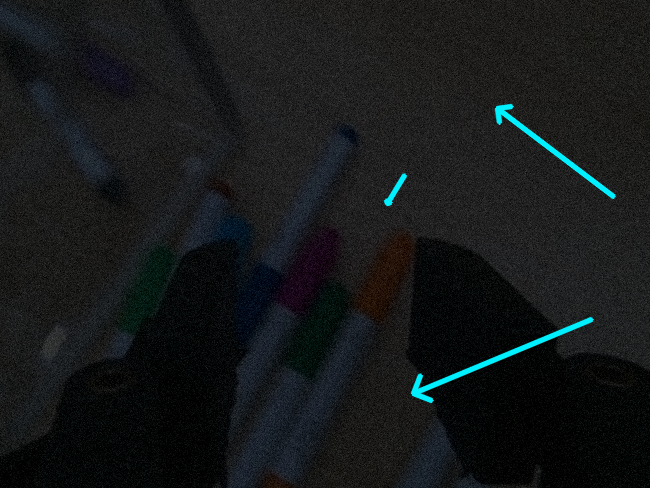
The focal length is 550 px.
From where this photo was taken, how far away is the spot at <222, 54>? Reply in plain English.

32.8 cm, roughly.

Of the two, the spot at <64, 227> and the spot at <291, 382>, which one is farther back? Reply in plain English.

The more distant is the spot at <64, 227>.

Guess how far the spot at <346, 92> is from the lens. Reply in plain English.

Maybe 31.8 cm.

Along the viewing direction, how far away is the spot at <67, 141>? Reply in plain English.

Its depth is about 30.4 cm.

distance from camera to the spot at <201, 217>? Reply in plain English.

Its depth is about 27.5 cm.

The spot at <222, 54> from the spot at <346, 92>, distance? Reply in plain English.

About 8.0 cm, straight-line.

